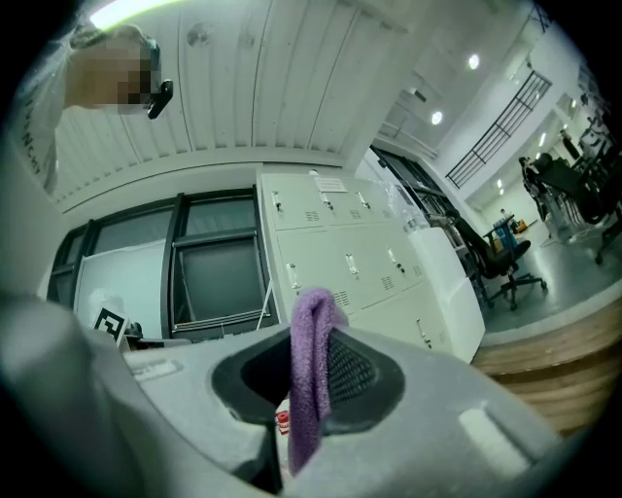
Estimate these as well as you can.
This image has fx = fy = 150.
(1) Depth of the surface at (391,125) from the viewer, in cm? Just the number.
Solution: 338.6
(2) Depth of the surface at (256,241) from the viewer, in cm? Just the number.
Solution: 142.3
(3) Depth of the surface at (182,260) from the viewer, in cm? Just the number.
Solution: 120.7
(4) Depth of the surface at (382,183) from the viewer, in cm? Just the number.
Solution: 128.6
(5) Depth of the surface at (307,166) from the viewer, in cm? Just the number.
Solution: 183.5
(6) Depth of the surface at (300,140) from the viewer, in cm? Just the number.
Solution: 166.9
